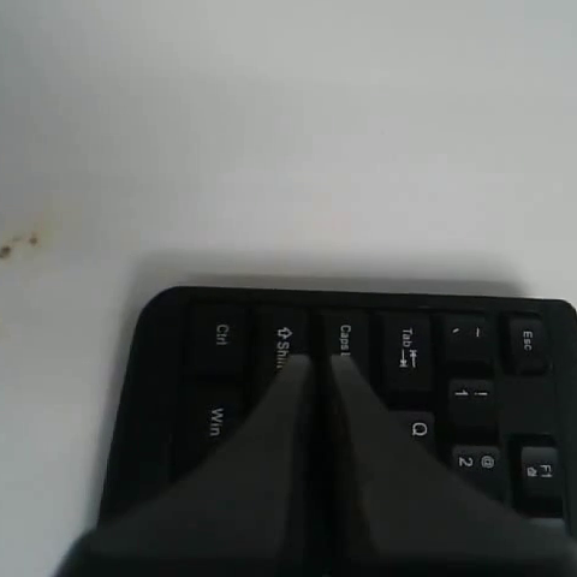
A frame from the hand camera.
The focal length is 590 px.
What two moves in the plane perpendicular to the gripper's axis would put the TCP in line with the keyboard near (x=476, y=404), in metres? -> 0.05 meters right, 0.03 meters down
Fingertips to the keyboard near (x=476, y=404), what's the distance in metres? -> 0.07 meters
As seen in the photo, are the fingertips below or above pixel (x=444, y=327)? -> below
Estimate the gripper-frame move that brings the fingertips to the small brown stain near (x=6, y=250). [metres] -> 0.10 meters left, 0.01 meters up, 0.09 meters forward
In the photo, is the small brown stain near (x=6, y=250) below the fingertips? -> no
